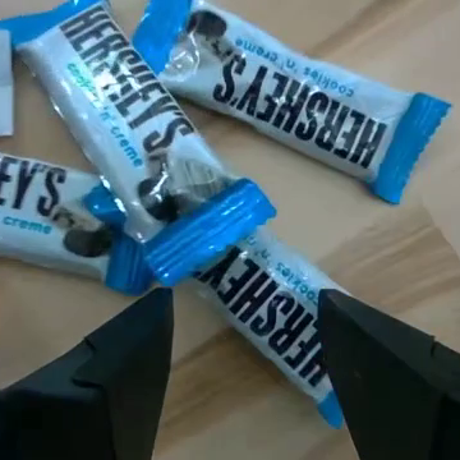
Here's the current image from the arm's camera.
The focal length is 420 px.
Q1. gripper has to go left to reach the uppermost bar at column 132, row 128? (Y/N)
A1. Y.

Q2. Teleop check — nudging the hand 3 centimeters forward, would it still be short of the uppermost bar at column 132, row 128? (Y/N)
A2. N.

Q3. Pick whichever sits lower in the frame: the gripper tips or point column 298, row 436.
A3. Point column 298, row 436.

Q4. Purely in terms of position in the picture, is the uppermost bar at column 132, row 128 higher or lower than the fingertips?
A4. Higher.

